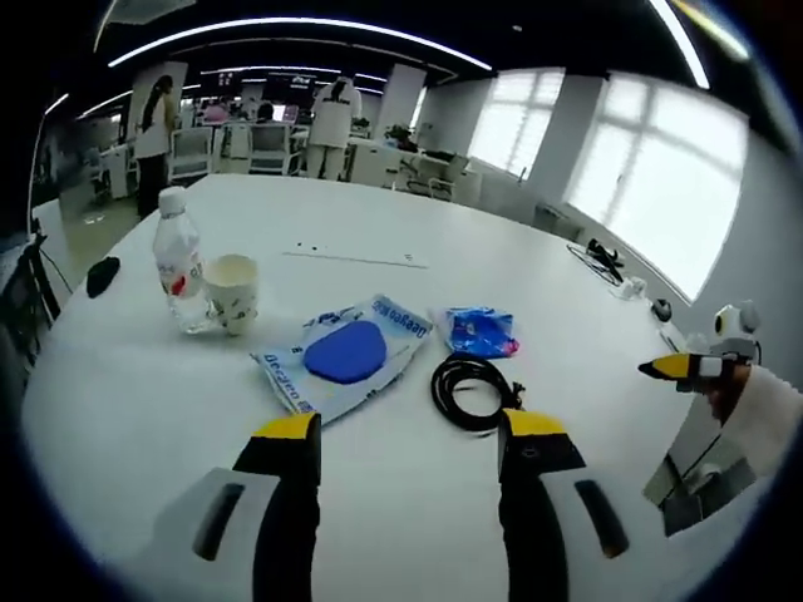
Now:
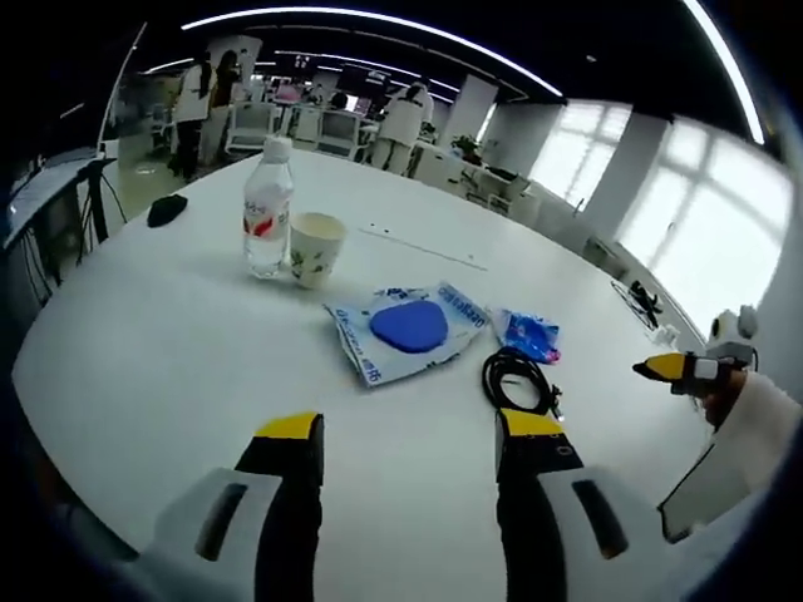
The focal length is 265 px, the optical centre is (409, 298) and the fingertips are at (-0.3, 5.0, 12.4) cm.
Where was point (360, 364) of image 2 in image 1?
[297, 409]
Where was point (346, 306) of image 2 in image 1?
[275, 348]
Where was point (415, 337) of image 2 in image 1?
[353, 365]
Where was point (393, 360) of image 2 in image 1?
[331, 396]
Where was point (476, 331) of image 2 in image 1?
[418, 343]
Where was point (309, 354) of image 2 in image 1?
[245, 405]
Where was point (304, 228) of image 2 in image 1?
[216, 278]
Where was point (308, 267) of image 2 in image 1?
[230, 315]
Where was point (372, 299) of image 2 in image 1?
[302, 332]
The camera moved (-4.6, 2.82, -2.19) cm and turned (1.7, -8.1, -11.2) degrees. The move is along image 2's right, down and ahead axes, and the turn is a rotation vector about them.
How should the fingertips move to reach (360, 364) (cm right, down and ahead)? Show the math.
Same point in image 1: (297, 409)
Lens distortion: too large to triangulate
Estimated depth: about 25.4 cm
Right of the camera: about -4.9 cm
Down from the camera: about 6.6 cm
Offset = (right, down, depth) - fingertips = (-4.9, 6.6, 25.4) - (-0.3, 5.0, 12.4) = (-4.6, 1.6, 13.0) cm
Between the fingers? no
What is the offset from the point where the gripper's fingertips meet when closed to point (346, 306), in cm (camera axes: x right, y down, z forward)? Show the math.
Same point in image 1: (275, 348)
Lens distortion: too large to triangulate
Estimated depth: about 30.0 cm
Right of the camera = (x - centre x) * depth / focal length = (346 - 409) * 30.0 / 265 = -7.1 cm
Down from the camera = (y - centre y) * depth / focal length = (306 - 298) * 30.0 / 265 = 0.9 cm
Offset = (right, down, depth) - fingertips = (-7.1, 0.9, 30.0) - (-0.3, 5.0, 12.4) = (-6.8, -4.1, 17.6) cm
Between the fingers? no
